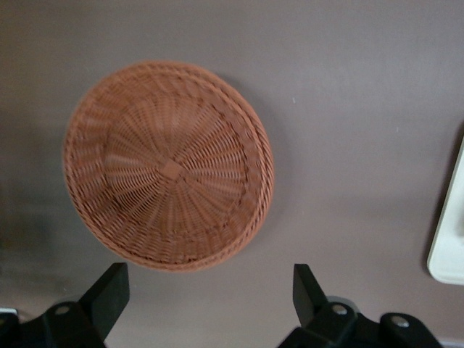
<question>How far are the pincers' tips from the reddish-brown wicker basket at pixel (170,167)? Give it in metres.</question>
<answer>0.280 m.</answer>
